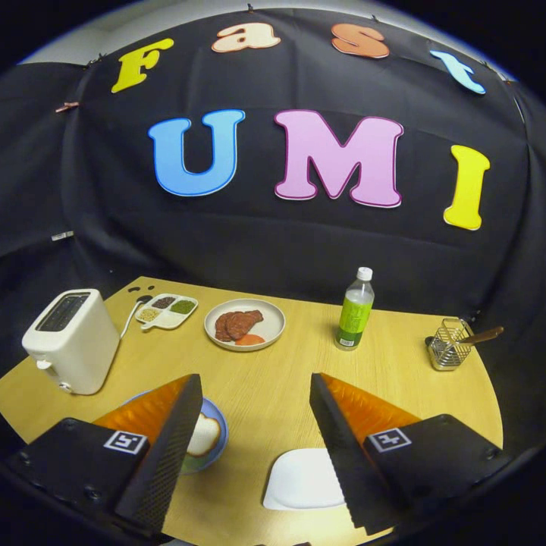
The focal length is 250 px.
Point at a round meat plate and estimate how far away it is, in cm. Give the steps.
Position in the image: (244, 324)
Edges: (204, 325), (284, 325)
Size in the image = 284 − 204 = 80 px
Real size ≈ 20.5 cm
Distance = focal length × real size ÷ size in the image = 250 × 20.5 ÷ 80 = 64.1 cm
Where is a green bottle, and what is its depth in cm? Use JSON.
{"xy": [356, 309], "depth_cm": 47.6}
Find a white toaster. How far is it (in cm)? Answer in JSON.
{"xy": [71, 340], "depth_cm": 32.9}
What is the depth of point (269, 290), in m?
0.823
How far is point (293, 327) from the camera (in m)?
0.626
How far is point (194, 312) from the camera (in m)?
0.700
